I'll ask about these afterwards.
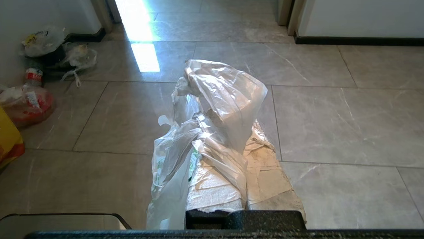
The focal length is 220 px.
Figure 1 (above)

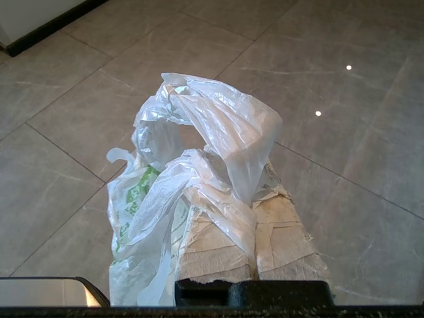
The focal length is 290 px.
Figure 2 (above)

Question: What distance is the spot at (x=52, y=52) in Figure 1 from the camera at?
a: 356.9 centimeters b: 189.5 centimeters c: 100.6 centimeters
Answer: c: 100.6 centimeters

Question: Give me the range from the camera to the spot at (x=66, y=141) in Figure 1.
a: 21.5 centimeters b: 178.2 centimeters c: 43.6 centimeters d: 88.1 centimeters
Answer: d: 88.1 centimeters

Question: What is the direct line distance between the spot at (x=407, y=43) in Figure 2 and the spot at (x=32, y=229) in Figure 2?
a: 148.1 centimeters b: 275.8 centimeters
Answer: a: 148.1 centimeters

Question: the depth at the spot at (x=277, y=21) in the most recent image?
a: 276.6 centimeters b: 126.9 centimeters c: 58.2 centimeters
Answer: b: 126.9 centimeters

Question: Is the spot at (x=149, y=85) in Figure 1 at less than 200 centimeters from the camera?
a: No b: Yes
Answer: b: Yes

